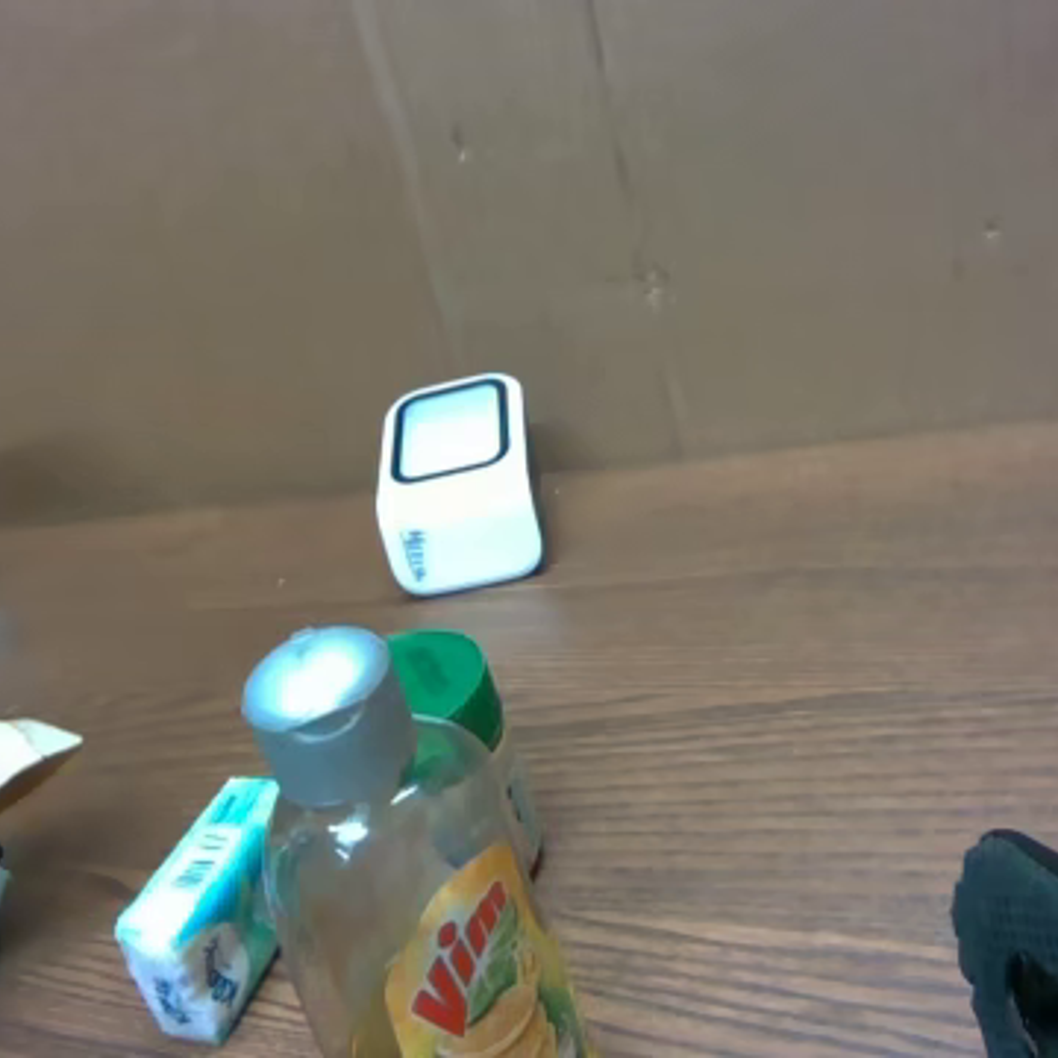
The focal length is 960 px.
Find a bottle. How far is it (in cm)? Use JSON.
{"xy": [424, 959], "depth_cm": 19.7}
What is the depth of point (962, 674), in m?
0.377
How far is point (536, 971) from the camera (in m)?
0.219
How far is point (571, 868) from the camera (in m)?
0.341
